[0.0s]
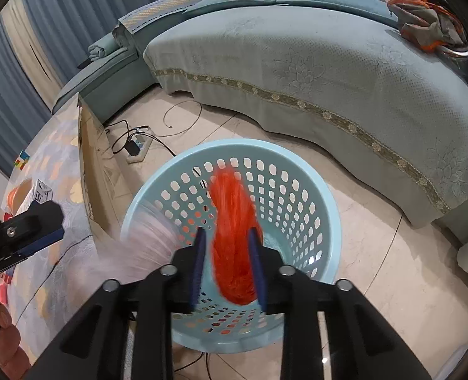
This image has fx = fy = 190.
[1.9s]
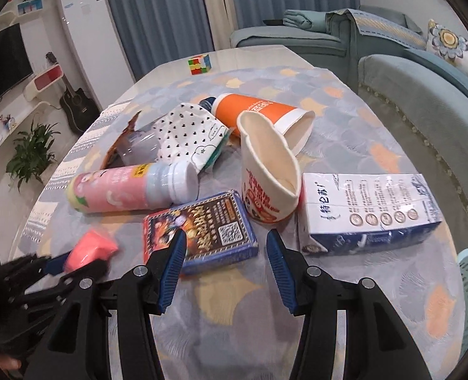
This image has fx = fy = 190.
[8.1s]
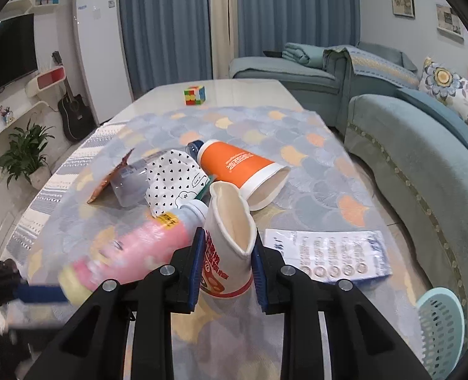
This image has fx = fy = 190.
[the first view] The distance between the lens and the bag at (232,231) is 129 mm.
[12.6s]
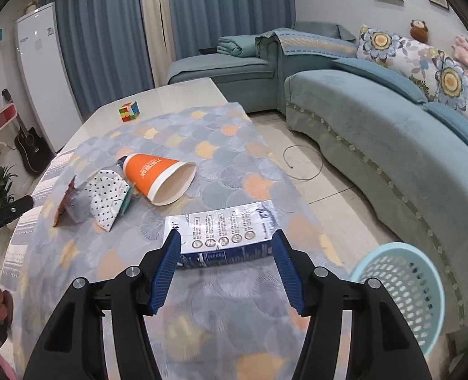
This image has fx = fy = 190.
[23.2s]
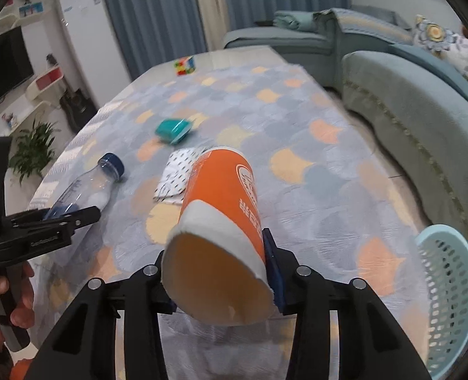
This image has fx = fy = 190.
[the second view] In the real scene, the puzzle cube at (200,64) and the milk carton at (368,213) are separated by 605 mm, point to point.
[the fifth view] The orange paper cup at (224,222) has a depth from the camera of 71 mm.
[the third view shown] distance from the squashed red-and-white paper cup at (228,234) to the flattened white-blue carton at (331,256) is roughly 110 mm
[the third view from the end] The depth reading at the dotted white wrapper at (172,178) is 240 mm.
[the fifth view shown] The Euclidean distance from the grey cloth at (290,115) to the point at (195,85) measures 289 mm.
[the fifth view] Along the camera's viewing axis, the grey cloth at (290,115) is 281 mm out.
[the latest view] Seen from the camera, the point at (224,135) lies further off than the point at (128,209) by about 65 mm.
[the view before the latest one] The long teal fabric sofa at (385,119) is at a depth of 499 mm.
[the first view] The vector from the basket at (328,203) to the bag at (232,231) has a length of 124 mm.
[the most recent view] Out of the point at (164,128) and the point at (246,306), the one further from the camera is the point at (164,128).
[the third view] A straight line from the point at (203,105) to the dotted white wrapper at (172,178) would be 436 mm long.
